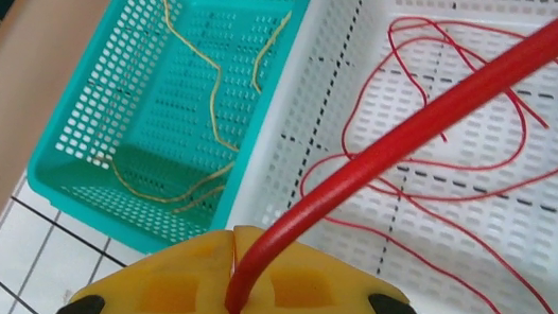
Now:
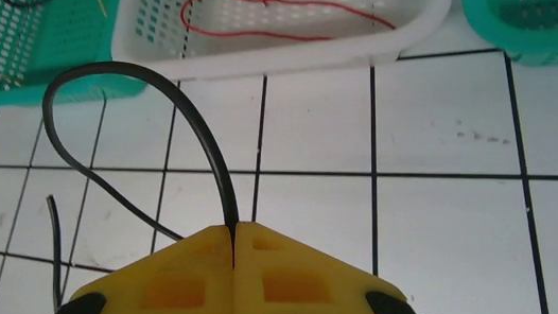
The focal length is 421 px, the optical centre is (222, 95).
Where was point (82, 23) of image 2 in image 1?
[185, 114]
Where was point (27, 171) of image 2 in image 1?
[100, 256]
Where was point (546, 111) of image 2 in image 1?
out of view
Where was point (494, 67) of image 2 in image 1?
out of view
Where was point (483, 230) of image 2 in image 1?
out of view
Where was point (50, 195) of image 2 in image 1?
hidden
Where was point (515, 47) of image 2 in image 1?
out of view
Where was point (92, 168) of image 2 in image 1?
hidden
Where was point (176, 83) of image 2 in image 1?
hidden
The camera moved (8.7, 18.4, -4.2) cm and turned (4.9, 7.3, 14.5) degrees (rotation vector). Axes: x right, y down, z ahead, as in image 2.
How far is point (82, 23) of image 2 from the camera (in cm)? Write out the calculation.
Match in image 1: (185, 114)
Lens distortion: small
With the camera's turn undone = (185, 114) rotated by (-4.9, -7.3, -14.5) degrees = (141, 166)
Shift in y = 166 - 23 = 143 px
Pixels from centre = 166 - 95 = 71 px
Depth = (focal length * move down - pixels from centre * move ahead) / shift = (421 * 18.4 - 71 * (-4.2)) / 143 = (7746.4 - (-298.2)) / 143 = 8044.6 / 143 = 56.3 cm
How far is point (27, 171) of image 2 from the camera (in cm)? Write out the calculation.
Match in image 1: (100, 256)
Lens distortion: small
With the camera's turn undone = (100, 256) rotated by (-4.9, -7.3, -14.5) degrees = (87, 341)
Shift in y = 341 - 171 = 170 px
Pixels from centre = 341 - 95 = 246 px
Depth = (focal length * move down - pixels from centre * move ahead) / shift = (421 * 18.4 - 246 * (-4.2)) / 170 = (7746.4 - (-1033.2)) / 170 = 8779.6 / 170 = 51.6 cm
